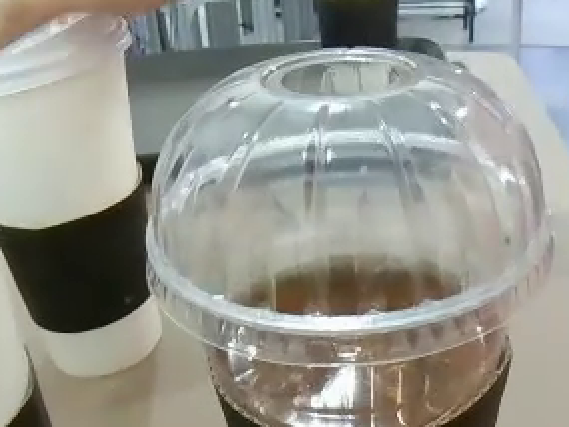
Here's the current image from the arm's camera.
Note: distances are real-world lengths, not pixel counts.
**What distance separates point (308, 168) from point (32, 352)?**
The 3D distance between point (308, 168) and point (32, 352) comes to 0.291 m.

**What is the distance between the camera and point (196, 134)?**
The distance between the lens and point (196, 134) is 0.145 m.

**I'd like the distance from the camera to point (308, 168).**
The distance between the lens and point (308, 168) is 0.131 m.

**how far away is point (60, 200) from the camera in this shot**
Relative to the camera, point (60, 200) sits at a depth of 0.297 m.

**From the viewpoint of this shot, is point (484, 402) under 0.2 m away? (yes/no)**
yes

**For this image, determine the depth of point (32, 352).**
The distance from the camera to point (32, 352) is 0.372 m.

